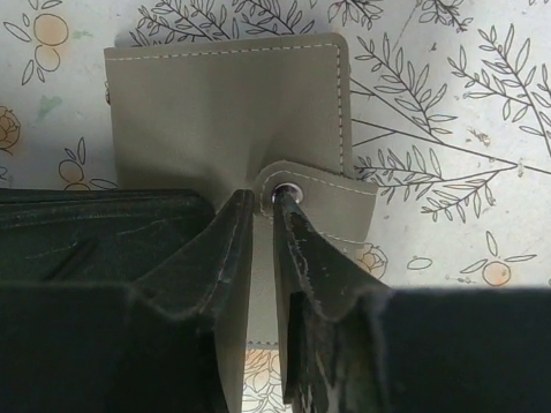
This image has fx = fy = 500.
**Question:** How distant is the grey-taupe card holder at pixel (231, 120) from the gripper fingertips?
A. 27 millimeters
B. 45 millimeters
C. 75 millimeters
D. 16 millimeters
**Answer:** A

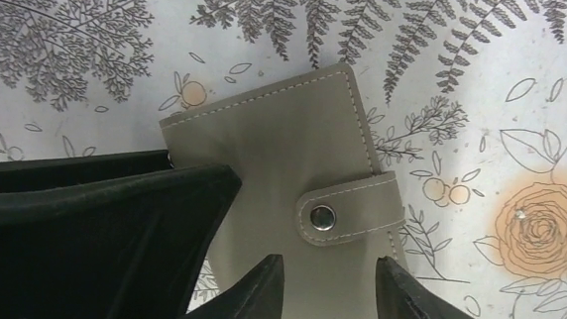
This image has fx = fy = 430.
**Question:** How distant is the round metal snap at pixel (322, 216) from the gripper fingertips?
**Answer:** 21 millimeters

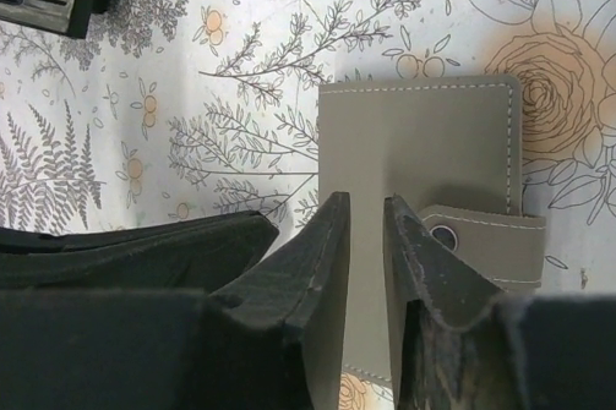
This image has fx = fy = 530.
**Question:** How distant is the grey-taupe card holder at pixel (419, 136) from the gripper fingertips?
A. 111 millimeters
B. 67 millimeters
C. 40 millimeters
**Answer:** C

